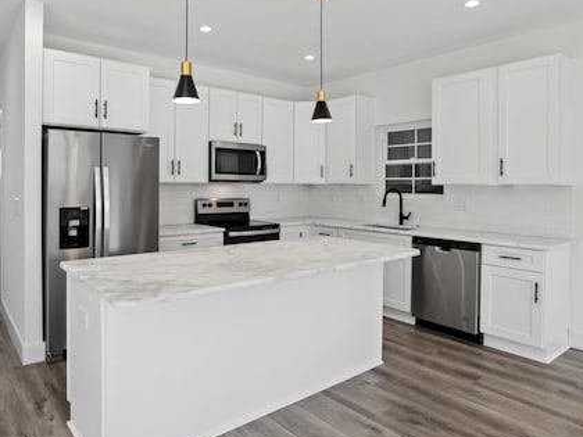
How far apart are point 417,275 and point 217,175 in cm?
222

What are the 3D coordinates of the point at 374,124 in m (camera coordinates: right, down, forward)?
(0.95, -1.12, 5.26)

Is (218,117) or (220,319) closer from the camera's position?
(220,319)

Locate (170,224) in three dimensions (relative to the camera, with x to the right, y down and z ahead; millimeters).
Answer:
(-1339, 59, 4707)

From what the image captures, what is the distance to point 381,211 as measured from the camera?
525 cm

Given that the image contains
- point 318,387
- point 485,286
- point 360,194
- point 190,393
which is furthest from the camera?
point 360,194

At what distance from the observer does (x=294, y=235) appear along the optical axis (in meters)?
5.18

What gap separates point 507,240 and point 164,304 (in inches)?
113

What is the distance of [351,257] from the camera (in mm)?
2738

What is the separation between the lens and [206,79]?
495 centimetres

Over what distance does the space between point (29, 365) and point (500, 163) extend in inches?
162

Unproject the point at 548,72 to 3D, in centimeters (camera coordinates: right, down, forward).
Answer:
(201, -116, 367)

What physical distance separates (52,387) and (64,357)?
1.73ft

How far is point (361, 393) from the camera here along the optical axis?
296 cm

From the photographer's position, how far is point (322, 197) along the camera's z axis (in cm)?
593

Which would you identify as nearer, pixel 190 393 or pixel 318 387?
pixel 190 393

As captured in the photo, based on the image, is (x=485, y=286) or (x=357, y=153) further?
(x=357, y=153)

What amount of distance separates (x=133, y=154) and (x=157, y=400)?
6.67 feet

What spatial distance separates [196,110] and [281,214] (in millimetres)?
1921

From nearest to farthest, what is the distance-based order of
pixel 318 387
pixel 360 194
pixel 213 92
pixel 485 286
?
1. pixel 318 387
2. pixel 485 286
3. pixel 213 92
4. pixel 360 194

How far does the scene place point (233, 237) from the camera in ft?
14.6

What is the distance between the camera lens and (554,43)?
390cm

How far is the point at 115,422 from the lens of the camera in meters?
1.97
